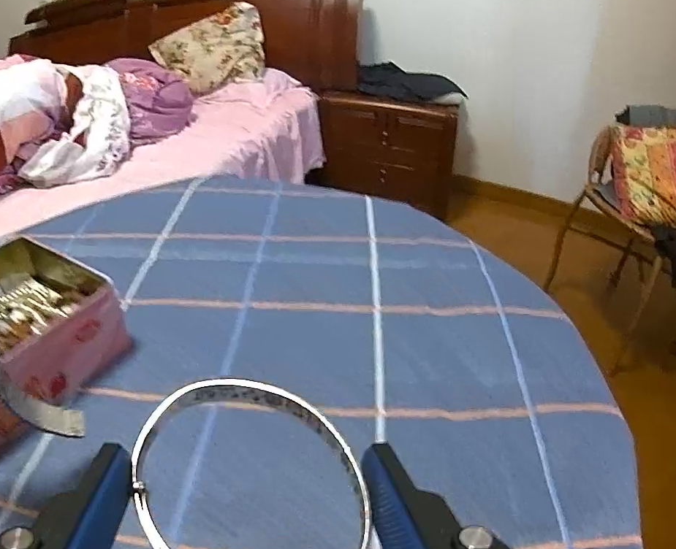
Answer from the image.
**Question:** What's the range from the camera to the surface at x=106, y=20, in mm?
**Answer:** 1742

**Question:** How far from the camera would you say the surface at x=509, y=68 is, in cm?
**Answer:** 170.1

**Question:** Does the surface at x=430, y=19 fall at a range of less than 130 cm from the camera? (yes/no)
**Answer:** No.

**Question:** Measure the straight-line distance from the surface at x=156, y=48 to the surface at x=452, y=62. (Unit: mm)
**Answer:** 1244

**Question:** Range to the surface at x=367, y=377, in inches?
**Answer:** 10.1

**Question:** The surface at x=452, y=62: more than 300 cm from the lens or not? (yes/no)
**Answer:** No.

